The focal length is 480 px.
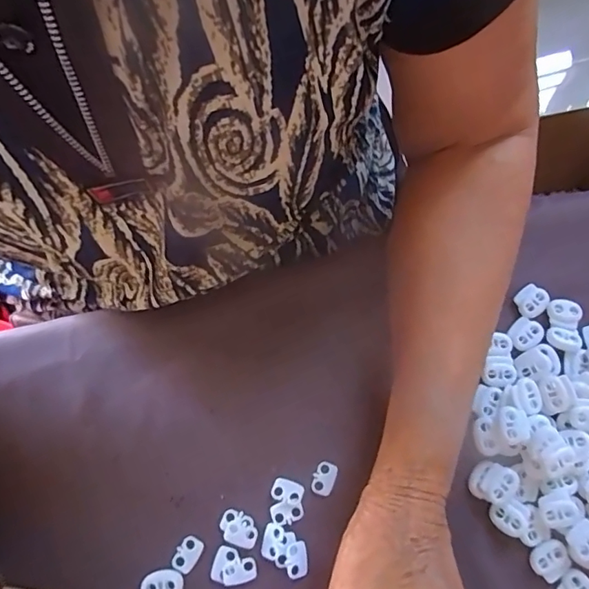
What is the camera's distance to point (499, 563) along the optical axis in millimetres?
258

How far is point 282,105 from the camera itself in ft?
0.65

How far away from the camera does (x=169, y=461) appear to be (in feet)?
0.97

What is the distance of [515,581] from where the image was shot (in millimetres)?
255

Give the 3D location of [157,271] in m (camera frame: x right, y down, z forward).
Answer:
(-0.072, -0.012, 0.270)

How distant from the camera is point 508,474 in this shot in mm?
264

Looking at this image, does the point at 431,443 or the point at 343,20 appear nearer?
the point at 343,20

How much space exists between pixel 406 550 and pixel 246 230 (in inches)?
7.21

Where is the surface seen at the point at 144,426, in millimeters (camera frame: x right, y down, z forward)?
(-90, 82, 304)

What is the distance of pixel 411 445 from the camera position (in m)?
0.23

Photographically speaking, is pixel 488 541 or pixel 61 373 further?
pixel 61 373

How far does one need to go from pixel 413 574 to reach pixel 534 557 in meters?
0.10

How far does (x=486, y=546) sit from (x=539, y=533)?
0.03 meters

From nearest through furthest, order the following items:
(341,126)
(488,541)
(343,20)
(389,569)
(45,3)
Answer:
1. (45,3)
2. (343,20)
3. (389,569)
4. (341,126)
5. (488,541)

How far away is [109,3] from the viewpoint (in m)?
0.16

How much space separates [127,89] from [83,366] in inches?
7.73

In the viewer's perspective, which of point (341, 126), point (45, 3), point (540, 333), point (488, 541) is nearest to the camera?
point (45, 3)

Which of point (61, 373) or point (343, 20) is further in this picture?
point (61, 373)

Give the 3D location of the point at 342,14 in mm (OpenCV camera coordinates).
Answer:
(18, -102, 178)

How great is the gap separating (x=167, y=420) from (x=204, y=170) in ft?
0.54

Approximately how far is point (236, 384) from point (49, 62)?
0.20m

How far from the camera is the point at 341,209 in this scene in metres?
0.35

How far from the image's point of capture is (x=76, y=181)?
8.56 inches
